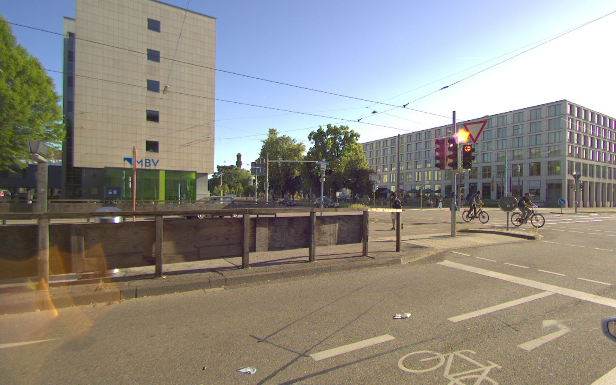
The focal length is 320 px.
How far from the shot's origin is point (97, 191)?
33.4m

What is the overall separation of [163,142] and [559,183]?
79.7 m

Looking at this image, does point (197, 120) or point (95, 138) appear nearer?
point (95, 138)

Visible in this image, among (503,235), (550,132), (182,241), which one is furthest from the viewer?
(550,132)

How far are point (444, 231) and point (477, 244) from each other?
329 centimetres

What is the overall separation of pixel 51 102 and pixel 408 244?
33.7 m

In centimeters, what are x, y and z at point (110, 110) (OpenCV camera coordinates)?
(-2135, -865, 3372)

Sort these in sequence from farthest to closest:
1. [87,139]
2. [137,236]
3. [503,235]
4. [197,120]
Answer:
[197,120], [87,139], [503,235], [137,236]

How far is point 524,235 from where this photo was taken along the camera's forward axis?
11.6 m

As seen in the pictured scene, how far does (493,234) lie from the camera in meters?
11.5

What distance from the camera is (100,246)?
4676 millimetres

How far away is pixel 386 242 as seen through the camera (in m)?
9.31

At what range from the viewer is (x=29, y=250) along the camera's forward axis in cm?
428

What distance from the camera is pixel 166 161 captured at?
120 ft

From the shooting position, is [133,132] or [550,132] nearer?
[133,132]

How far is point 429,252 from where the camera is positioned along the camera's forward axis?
26.4 ft

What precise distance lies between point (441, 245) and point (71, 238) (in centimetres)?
845

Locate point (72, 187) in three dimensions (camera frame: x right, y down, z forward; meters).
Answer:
(-32.68, -0.96, 43.44)

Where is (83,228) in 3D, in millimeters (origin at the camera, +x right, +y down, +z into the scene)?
(-3274, 470, 4568)

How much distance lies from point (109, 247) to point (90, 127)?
3524cm

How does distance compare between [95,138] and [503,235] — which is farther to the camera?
[95,138]

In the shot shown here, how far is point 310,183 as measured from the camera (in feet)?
238

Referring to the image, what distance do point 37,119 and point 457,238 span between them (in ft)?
104
